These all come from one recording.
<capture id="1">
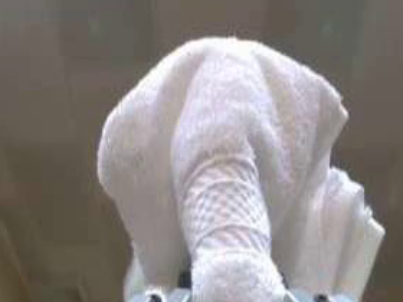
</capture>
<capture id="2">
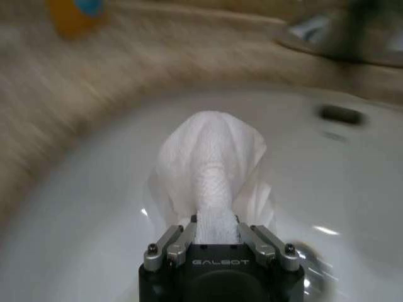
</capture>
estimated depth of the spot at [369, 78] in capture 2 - 0.21m
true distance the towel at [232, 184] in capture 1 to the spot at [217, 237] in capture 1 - 0.02m
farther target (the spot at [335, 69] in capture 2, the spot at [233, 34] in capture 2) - The spot at [233, 34] in capture 2
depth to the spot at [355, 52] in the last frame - 0.21m
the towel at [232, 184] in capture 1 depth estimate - 0.18m
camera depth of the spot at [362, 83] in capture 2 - 0.21m
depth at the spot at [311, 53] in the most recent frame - 0.23m
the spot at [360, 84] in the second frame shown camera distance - 0.21m
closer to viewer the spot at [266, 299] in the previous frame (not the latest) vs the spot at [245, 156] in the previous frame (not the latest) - The spot at [266, 299] in the previous frame (not the latest)
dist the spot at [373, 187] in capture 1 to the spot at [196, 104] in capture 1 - 1.73m
